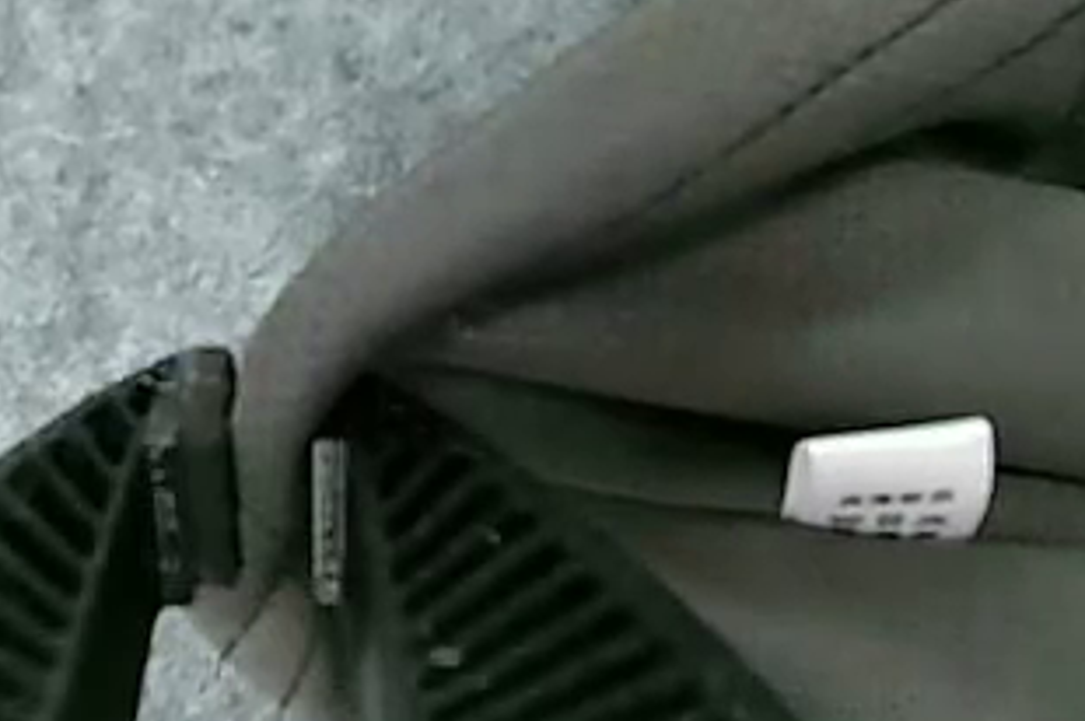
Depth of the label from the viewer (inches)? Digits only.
5.6
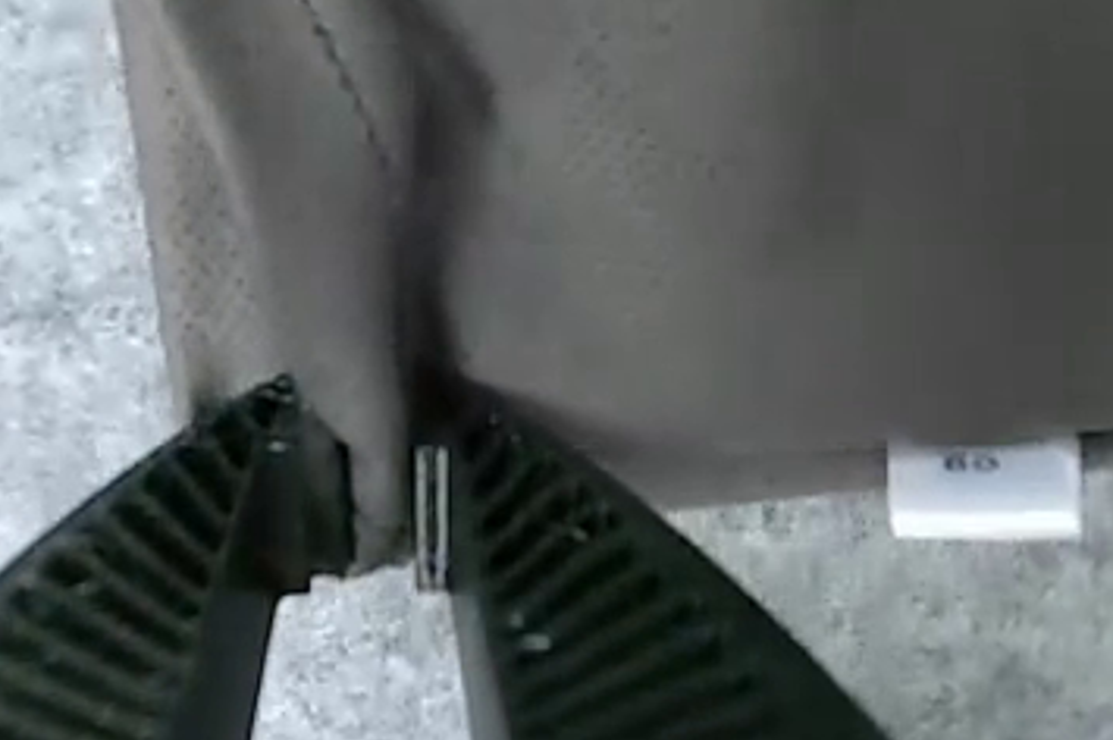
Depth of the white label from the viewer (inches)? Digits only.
5.4
